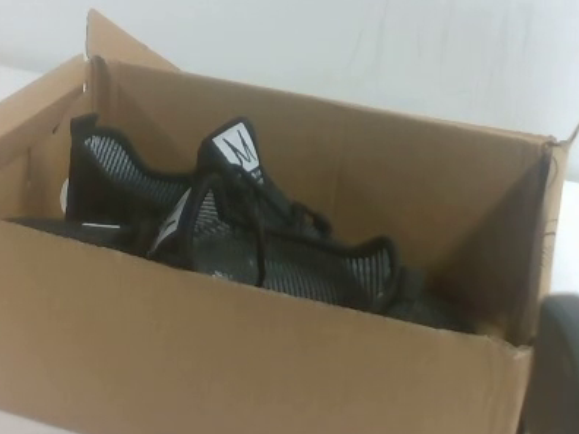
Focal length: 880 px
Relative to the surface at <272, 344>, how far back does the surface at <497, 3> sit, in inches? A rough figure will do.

by 13 inches

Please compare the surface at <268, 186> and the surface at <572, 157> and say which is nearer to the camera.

The surface at <268, 186>, by the look of it.

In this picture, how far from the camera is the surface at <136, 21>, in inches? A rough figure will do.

Around 33 inches.

